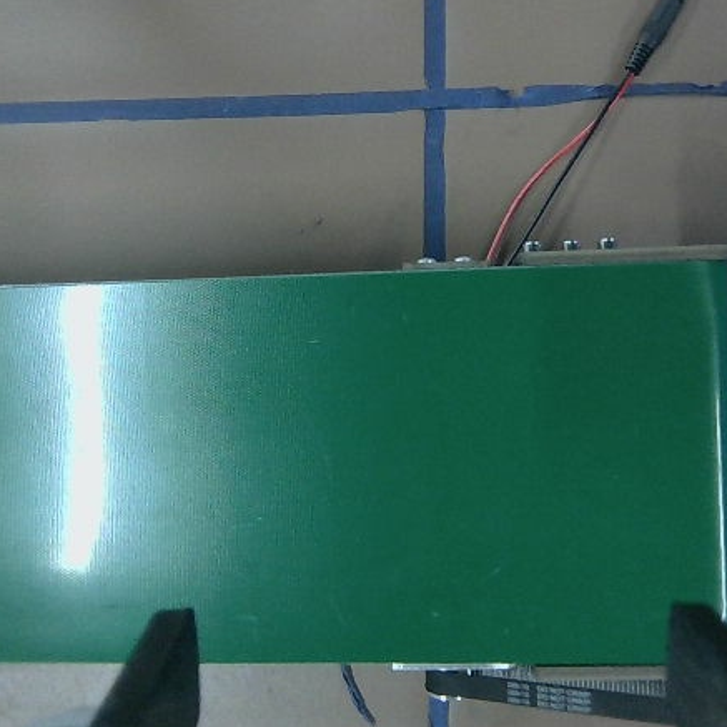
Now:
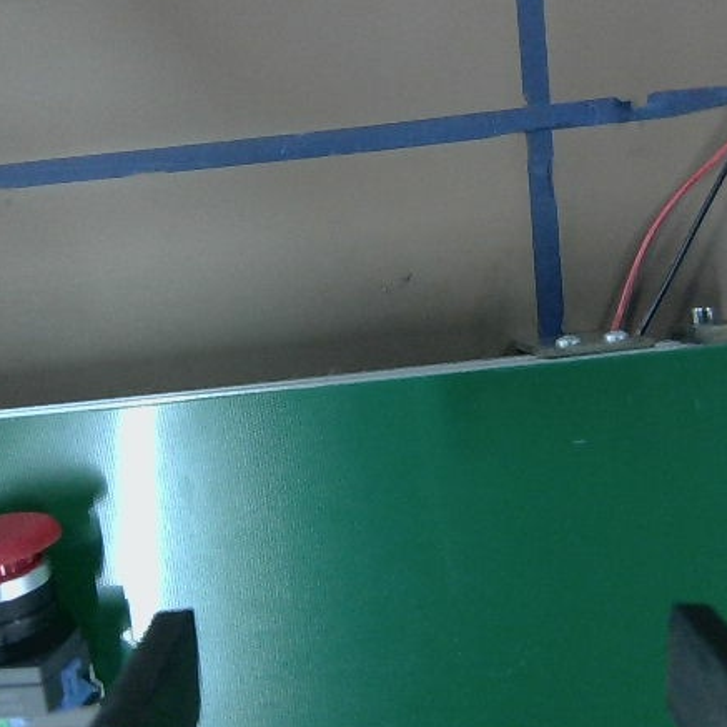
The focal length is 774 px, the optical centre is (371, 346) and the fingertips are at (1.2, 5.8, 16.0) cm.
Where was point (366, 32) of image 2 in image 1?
[301, 20]
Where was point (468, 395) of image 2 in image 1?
[335, 294]
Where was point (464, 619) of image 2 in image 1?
[320, 483]
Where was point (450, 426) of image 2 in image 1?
[319, 319]
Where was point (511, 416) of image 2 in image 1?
[370, 314]
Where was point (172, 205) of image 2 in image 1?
[130, 147]
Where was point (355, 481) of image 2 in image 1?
[237, 360]
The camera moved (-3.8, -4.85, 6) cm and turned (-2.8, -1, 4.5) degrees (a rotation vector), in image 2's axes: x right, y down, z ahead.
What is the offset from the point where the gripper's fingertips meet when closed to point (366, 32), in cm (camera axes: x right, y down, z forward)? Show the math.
Match in image 1: (301, 20)
Lens distortion: small
With the camera's turn undone = (301, 20) rotated by (2.8, 1, -4.5) degrees = (286, -19)
Parallax in x = 286 - 366 = -80 px
Pixels from centre = 286 - 371 = -85 px
Depth = (focal length × move right - pixels from centre × move ahead) / parallax = (774 × (-3.8) - (-85) × 6) / (-80) = (-2941.2 - (-510)) / (-80) = -2431.2 / (-80) = 30.4 cm
Right of the camera = (x - centre x) × depth / focal length = (366 - 371) × 30.4 / 774 = -0.2 cm
Down from the camera = (y - centre y) × depth / focal length = (32 - 346) × 30.4 / 774 = -12.3 cm
Offset = (right, down, depth) - fingertips = (-0.2, -12.3, 30.4) - (1.2, 5.8, 16.0) = (-1.4, -18.1, 14.4) cm
Between the fingers? no
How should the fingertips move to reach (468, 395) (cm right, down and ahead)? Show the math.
Match in image 1: (335, 294)
Lens distortion: small
With the camera's turn undone = (335, 294) rotated by (2.8, 1, -4.5) degrees = (343, 258)
Parallax in y = 258 - 395 = -137 px
Pixels from centre = 258 - 346 = -88 px
Depth = (focal length × move down - pixels from centre × move ahead) / parallax = (774 × (-4.85) - (-88) × 6) / (-137) = (-3753.9 - (-528)) / (-137) = -3225.9 / (-137) = 23.5 cm
Right of the camera = (x - centre x) × depth / focal length = (468 - 371) × 23.5 / 774 = 2.9 cm
Down from the camera = (y - centre y) × depth / focal length = (395 - 346) × 23.5 / 774 = 1.5 cm
Offset = (right, down, depth) - fingertips = (2.9, 1.5, 23.5) - (1.2, 5.8, 16.0) = (1.7, -4.3, 7.5) cm
Between the fingers? no
